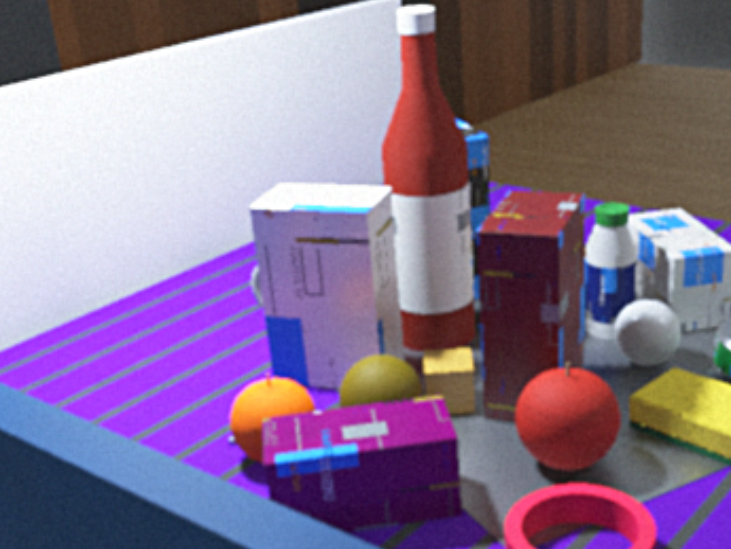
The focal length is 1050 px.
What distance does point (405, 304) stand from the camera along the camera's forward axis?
0.957 meters

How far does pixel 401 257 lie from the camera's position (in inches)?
37.05

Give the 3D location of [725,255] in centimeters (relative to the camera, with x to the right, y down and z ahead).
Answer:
(32.7, -1.7, 93.7)

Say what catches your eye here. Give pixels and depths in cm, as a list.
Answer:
- box [365,465]: 69.9 cm
- sponge [706,416]: 76.4 cm

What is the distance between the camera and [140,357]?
101.2cm

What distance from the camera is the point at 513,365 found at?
32.11 inches

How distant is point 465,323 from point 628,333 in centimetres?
15.6

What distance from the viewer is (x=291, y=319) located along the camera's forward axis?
0.902 m

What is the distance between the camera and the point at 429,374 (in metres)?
0.844

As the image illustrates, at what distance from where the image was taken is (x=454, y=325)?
95.8 cm

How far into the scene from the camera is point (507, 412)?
2.737 feet

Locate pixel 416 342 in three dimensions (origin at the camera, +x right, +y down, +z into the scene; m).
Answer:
(0.048, 0.063, 0.966)
